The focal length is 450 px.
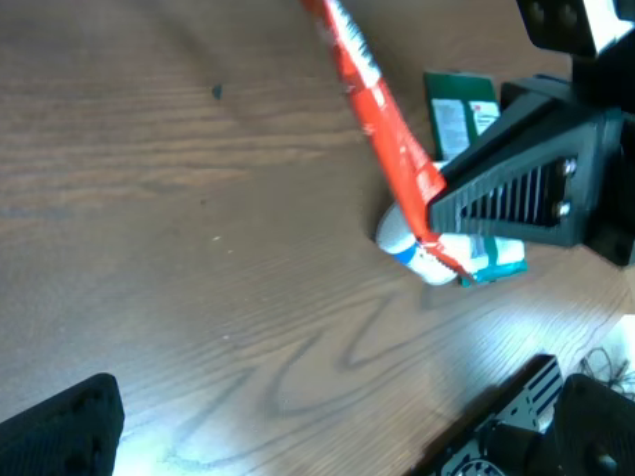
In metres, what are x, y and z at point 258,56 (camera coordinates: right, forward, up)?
(-0.062, 0.476, 0.192)

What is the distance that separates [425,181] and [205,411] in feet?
1.035

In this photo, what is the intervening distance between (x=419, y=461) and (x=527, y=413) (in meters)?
0.192

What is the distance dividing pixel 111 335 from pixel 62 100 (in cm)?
19.5

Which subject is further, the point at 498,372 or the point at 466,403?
the point at 498,372

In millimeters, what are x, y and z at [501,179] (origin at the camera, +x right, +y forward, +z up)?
(80, 193, 26)

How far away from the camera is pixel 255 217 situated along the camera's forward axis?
1.485 feet

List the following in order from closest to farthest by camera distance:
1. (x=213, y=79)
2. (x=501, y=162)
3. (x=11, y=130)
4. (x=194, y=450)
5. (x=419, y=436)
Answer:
(x=501, y=162)
(x=11, y=130)
(x=194, y=450)
(x=213, y=79)
(x=419, y=436)

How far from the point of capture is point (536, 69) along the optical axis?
2.596 ft

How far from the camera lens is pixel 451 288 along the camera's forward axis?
23.53 inches

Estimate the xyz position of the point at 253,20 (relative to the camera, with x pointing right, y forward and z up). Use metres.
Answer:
(-0.067, 0.480, 0.232)

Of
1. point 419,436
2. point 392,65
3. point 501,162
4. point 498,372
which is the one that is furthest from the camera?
point 498,372

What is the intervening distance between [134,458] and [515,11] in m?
0.865

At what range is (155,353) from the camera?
0.386m

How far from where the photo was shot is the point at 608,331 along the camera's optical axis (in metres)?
0.822

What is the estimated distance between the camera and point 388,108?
16.7 centimetres

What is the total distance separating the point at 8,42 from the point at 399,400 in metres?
0.510

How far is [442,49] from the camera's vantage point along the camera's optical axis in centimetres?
64.7

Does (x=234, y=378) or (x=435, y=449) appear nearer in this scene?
(x=234, y=378)

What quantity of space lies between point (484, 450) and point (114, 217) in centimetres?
50.2

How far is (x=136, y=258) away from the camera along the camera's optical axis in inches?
15.24

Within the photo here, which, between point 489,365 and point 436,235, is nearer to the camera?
point 436,235

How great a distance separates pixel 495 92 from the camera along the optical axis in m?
0.708
